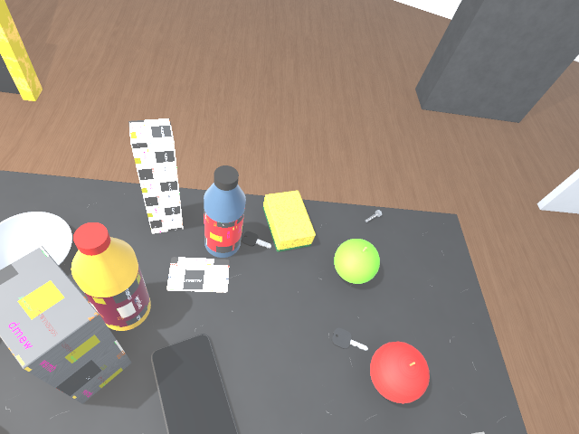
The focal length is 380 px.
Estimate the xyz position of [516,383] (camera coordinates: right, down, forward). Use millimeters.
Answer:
(768, 566, 1282)

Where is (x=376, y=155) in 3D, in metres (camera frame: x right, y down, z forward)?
(0.416, -0.291, 1.801)

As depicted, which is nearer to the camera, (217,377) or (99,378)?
(99,378)

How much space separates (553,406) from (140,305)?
4.670 feet

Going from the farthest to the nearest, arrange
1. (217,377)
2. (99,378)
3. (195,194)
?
(195,194), (217,377), (99,378)

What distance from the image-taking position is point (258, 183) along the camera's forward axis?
1.580 meters

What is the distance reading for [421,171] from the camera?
5.886ft

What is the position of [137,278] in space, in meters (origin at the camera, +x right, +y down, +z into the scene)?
(-0.173, 0.070, 0.428)

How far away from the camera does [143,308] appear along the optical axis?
0.485m

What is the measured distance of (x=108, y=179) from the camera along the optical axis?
1.464 meters

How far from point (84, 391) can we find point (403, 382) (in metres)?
0.369

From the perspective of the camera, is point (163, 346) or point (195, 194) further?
point (195, 194)

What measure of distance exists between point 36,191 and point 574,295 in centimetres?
185.5

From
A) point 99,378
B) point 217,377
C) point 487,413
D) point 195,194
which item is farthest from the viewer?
point 195,194

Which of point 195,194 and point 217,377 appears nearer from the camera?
point 217,377

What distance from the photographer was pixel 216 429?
1.457 ft

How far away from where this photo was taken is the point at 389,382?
463 millimetres

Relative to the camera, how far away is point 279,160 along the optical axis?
167.6 cm

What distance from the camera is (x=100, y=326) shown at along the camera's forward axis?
35.3 cm

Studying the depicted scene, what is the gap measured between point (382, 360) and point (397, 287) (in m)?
0.154

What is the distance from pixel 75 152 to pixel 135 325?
4.166ft

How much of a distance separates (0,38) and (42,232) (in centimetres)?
129.0

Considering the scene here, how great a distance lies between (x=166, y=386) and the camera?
0.461 meters
